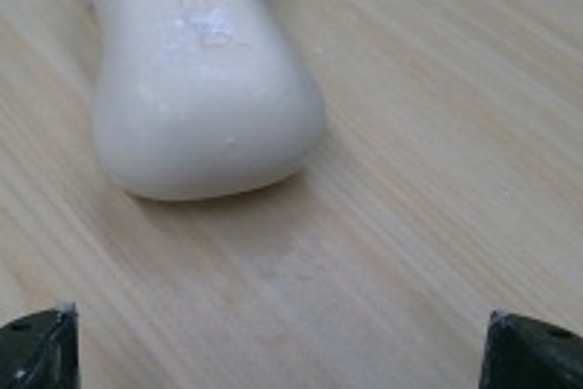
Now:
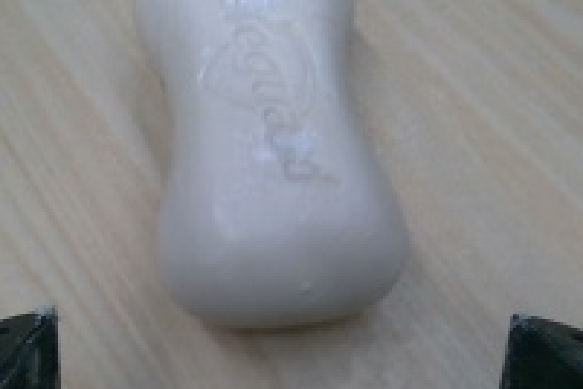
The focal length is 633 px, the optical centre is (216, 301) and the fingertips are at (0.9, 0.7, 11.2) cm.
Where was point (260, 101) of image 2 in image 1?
out of view
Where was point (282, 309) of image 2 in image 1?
[212, 169]
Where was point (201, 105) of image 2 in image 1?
[124, 1]
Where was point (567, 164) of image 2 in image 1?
[474, 61]
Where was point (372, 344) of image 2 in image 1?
[307, 218]
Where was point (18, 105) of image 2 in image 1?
out of view
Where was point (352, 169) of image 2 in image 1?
[263, 36]
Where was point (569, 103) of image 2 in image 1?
[470, 13]
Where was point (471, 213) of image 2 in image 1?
[390, 104]
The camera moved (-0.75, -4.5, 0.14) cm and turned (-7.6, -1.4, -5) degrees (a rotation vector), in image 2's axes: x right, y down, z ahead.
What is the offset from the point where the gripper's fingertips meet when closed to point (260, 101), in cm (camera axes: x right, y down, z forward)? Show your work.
In image 1: out of view, so can't triangulate
Depth ≈ 12.4 cm
Right of the camera = (x − centre x) × depth / focal length = (260 − 216) × 12.4 / 633 = 0.9 cm
Down from the camera = (y − centre y) × depth / focal length = (101 − 301) × 12.4 / 633 = -3.9 cm
Offset = (right, down, depth) − fingertips = (0.9, -3.9, 12.4) − (0.9, 0.7, 11.2) = (0.0, -4.6, 1.2) cm
Between the fingers? no
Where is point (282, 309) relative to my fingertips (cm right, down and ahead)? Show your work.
In image 1: (212, 169)
Lens distortion: small
With the camera's turn undone = (212, 169) rotated by (7.6, 1.4, 5) degrees = (243, 79)
Parallax in y = 79 − 309 = -230 px
Pixels from centre = 79 − 301 = -222 px
Depth = (focal length × move down − pixels from centre × move ahead) / parallax = (633 × (-4.5) − (-222) × 0.14) / (-230) = (-2848.5 − (-31.08)) / (-230) = -2817.42 / (-230) = 12.2 cm
Right of the camera = (x − centre x) × depth / focal length = (282 − 216) × 12.2 / 633 = 1.3 cm
Down from the camera = (y − centre y) × depth / focal length = (309 − 301) × 12.2 / 633 = 0.2 cm
Offset = (right, down, depth) − fingertips = (1.3, 0.2, 12.2) − (0.9, 0.7, 11.2) = (0.4, -0.5, 1.0) cm
Between the fingers? maybe
